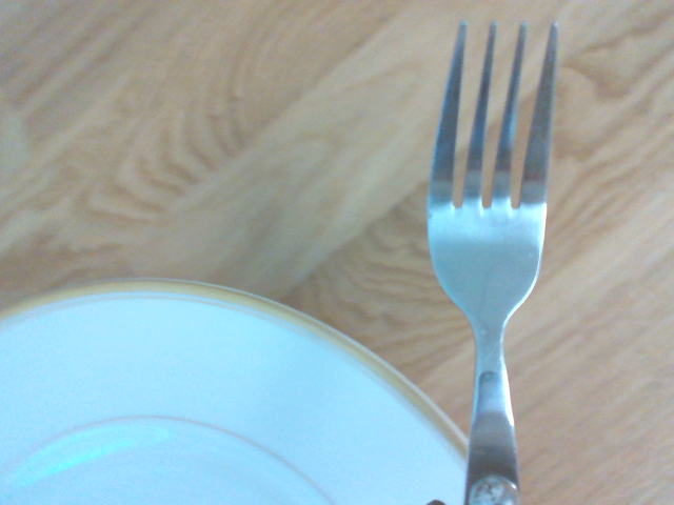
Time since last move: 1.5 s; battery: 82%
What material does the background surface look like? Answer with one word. Wood
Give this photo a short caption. Fork beside a gold-rimmed plate
Is the plate at x=159, y=367 more distant from the camera than 5 inches? (Y/N) Y.
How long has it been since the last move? 1.5 s
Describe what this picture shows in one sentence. A silver fork lies next to a white plate with a gold rim on a light wooden surface.
